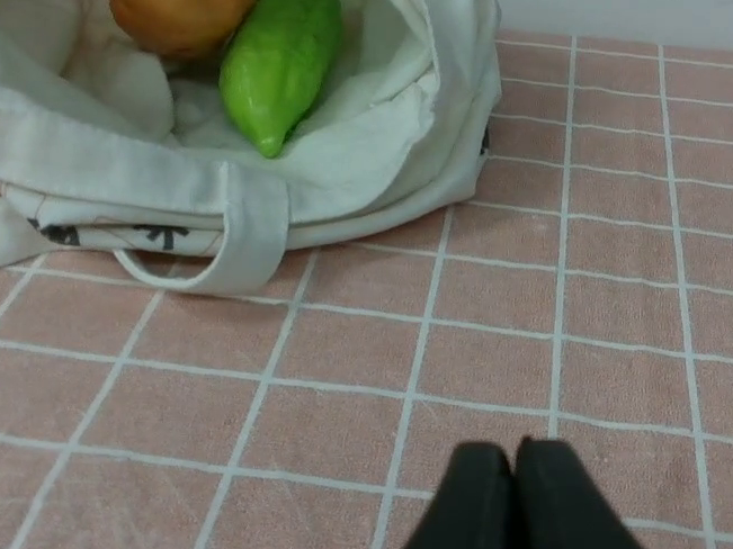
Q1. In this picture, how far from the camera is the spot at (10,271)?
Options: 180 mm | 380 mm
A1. 380 mm

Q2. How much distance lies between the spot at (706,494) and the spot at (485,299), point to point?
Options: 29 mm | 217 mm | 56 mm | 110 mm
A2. 110 mm

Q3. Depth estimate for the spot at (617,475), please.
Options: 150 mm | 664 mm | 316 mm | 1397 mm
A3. 316 mm

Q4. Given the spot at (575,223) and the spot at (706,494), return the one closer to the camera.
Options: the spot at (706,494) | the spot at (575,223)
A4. the spot at (706,494)

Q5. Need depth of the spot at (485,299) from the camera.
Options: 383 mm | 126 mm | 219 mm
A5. 383 mm

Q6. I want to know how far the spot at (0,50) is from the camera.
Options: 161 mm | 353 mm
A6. 353 mm

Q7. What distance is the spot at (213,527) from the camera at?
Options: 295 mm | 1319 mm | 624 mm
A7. 295 mm

